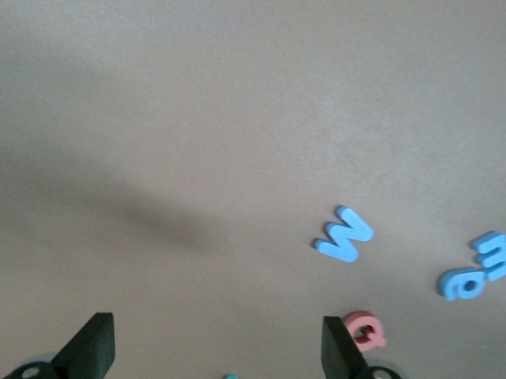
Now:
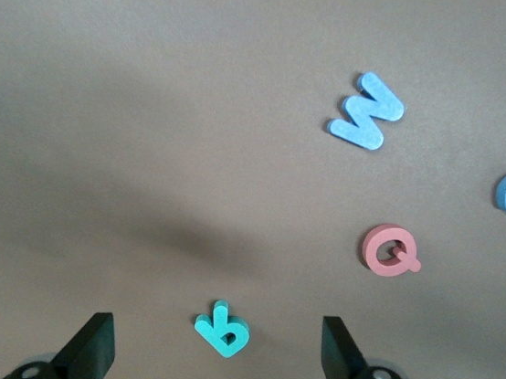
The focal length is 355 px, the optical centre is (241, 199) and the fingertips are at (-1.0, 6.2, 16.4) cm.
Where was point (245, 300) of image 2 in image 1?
[250, 372]
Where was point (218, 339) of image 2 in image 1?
out of view
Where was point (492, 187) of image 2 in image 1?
[437, 281]
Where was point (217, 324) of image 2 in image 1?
out of view
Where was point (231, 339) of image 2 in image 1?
out of view
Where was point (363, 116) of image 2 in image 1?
[342, 239]
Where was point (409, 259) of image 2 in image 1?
[378, 338]
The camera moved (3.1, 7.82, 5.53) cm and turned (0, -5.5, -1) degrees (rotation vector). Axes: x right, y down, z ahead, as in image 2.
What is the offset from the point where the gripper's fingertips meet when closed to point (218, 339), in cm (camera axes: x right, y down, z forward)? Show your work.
Same point in image 1: out of view, so can't triangulate
Estimated depth ≈ 23.2 cm
Right of the camera = (x − centre x) × depth ÷ focal length = (218 − 241) × 23.2 ÷ 355 = -1.5 cm
Down from the camera = (y − centre y) × depth ÷ focal length = (339 − 199) × 23.2 ÷ 355 = 9.1 cm
From the fingertips = (right, down, depth) − fingertips = (-1.5, 9.1, 23.2) − (-1.0, 6.2, 16.4) = (-0.5, 2.9, 6.8) cm
Would closing now pinch that exact spot? no
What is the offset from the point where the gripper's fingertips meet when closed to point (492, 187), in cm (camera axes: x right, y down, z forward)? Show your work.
Same point in image 1: (437, 281)
Lens distortion: small
Corrected for the turn = (437, 281) rotated by (0, 5.5, 1) degrees = (483, 290)
Disparity in y = 290 − 187 = 103 px
Pixels from centre = 290 − 199 = 91 px
Depth = (focal length × move down − pixels from centre × move ahead) ÷ disparity = (355 × 7.82 − 91 × 5.53) ÷ 103 = (2776.1 − 503.23) ÷ 103 = 2272.87 ÷ 103 = 22.1 cm
Right of the camera ≈ 15.8 cm
Down from the camera ≈ -0.7 cm
From the fingertips = (right, down, depth) − fingertips = (15.8, -0.7, 22.1) − (-1.0, 6.2, 16.4) = (16.8, -6.9, 5.7) cm
Would closing now pinch that exact spot? no
